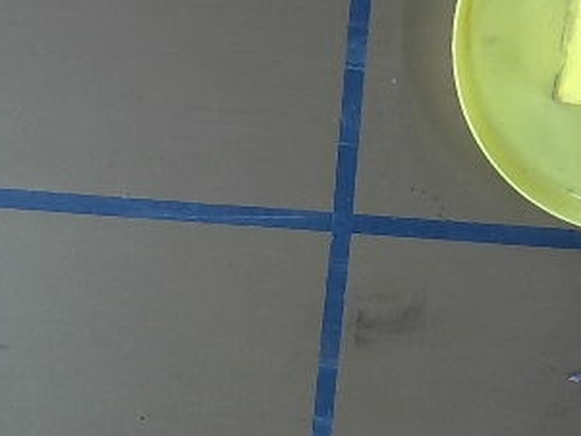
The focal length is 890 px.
(1) What's the camera depth reading for point (267, 20)?
Options: 42.6 centimetres | 20.7 centimetres
Solution: 42.6 centimetres
(2) Could you check if the yellow plate seen at (516, 91) is closer to the camera than 20 centimetres?
Options: Yes | No
Solution: No
(3) What distance is point (134, 415) from the camera at?
Options: 46.1 centimetres | 23.0 centimetres | 11.5 centimetres
Solution: 46.1 centimetres
(4) Point (66, 26) — depth?
Options: 42.1 centimetres | 76.0 centimetres
Solution: 42.1 centimetres
(5) For this image, is point (344, 163) less than 70 centimetres away from the camera?
Options: No | Yes
Solution: Yes
(6) i need the depth for point (348, 195)
Options: 25.3 centimetres | 44.5 centimetres | 137.5 centimetres | 78.2 centimetres
Solution: 44.5 centimetres
(7) Give an estimate of the distance between the yellow plate seen at (516, 91) and point (489, 346).
Options: 12.9 centimetres | 6.0 centimetres | 2.8 centimetres
Solution: 12.9 centimetres
(8) Point (489, 346) is how far from the camera?
Options: 46.4 centimetres | 24.5 centimetres
Solution: 46.4 centimetres
